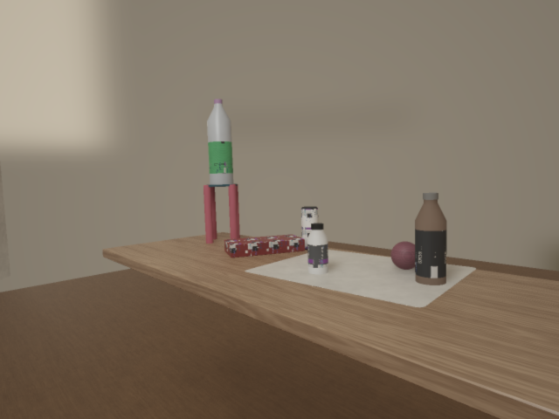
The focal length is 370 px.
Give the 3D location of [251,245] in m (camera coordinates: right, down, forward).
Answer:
(-0.081, 0.107, 1.084)

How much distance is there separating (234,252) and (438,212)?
57.1 centimetres

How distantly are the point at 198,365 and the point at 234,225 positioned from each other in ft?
4.599

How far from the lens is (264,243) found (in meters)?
1.095

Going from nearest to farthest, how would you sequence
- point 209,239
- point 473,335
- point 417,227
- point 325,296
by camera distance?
1. point 473,335
2. point 325,296
3. point 417,227
4. point 209,239

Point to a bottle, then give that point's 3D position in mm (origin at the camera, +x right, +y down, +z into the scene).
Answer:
(431, 243), at (302, 67, 734)

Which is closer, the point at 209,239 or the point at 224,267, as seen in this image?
the point at 224,267

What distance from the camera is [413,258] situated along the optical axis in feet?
2.755

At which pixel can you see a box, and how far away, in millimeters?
(264, 245), 1095 millimeters

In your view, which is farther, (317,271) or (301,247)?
(301,247)

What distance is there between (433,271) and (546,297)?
0.613 feet

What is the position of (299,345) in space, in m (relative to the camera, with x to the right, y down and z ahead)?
(0.137, 0.945, 2.562)

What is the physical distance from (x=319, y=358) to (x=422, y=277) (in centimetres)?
181.2

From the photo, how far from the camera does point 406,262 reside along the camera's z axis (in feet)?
2.762

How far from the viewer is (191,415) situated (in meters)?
1.827

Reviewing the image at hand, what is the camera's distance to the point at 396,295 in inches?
26.93

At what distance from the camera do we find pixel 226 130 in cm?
133.5

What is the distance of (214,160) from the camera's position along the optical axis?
1334 millimetres

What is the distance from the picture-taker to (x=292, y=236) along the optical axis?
1179 mm
